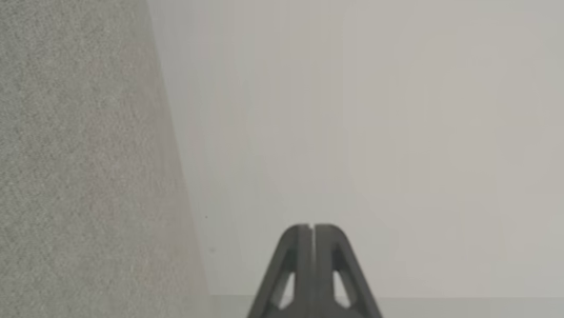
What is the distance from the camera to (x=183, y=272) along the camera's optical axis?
424 millimetres

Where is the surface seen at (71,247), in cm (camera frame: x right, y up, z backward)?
(-10.0, -4.3, -25.2)

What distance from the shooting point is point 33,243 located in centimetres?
22.4

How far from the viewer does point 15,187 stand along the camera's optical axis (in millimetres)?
216

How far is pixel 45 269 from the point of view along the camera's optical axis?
23.2 centimetres

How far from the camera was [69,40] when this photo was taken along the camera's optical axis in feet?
0.868

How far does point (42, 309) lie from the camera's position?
0.752 feet

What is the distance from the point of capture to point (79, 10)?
0.904ft

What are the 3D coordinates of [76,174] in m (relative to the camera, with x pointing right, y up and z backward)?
(-0.100, -0.008, -0.261)

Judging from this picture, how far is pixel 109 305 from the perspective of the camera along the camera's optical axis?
0.289 metres

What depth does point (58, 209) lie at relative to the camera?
24.5 cm
